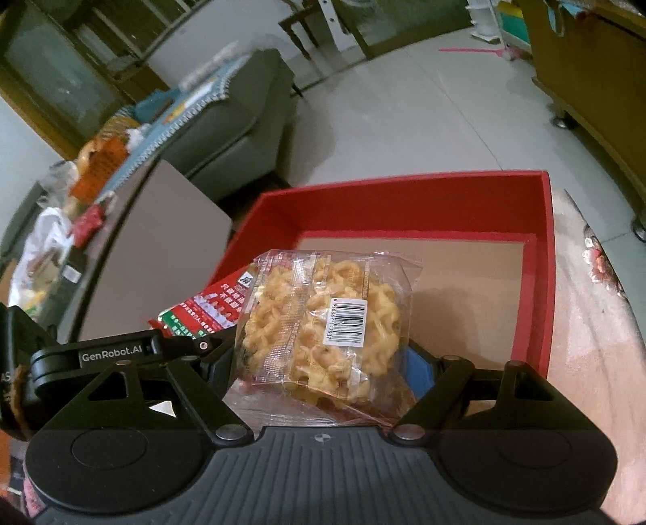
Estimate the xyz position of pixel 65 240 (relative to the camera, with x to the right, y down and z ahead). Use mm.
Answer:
(-656, -84, 554)

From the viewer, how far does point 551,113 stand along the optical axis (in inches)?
21.62

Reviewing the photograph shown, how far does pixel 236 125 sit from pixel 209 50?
8.162 ft

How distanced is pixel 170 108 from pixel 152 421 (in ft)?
4.44

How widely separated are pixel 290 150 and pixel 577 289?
1.11 m

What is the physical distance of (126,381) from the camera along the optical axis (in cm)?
6.7

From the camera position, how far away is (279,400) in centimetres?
11.2

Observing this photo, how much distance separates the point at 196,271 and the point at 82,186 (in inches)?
29.71

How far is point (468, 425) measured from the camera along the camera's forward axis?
0.05 meters

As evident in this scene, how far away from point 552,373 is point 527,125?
73.1cm

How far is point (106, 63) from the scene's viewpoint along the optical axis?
1.81 m

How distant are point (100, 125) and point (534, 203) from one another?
2507mm

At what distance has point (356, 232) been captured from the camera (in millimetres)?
311

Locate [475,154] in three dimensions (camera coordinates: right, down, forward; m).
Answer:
(0.377, -0.291, 0.631)

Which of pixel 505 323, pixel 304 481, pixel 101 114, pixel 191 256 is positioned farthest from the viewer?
pixel 101 114

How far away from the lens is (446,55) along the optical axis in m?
0.96

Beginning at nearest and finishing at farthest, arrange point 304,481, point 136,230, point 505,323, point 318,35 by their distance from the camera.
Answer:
point 304,481 → point 505,323 → point 136,230 → point 318,35

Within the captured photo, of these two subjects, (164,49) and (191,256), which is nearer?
(191,256)

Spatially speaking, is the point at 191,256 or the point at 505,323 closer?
the point at 505,323

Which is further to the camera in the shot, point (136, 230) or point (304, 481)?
point (136, 230)

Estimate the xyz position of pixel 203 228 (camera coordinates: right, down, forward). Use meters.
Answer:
(-0.292, -0.109, 0.695)

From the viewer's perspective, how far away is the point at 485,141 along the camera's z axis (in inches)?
24.91

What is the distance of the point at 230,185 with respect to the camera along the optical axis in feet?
2.72
